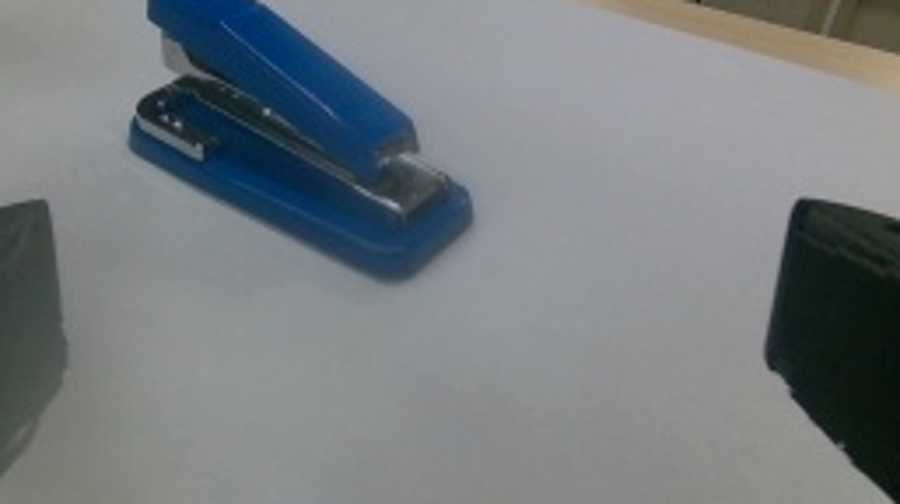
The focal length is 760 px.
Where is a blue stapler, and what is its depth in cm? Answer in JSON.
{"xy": [267, 124], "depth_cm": 26.6}
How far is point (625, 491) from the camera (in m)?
0.176
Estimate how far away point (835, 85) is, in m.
0.344
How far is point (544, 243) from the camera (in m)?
0.251
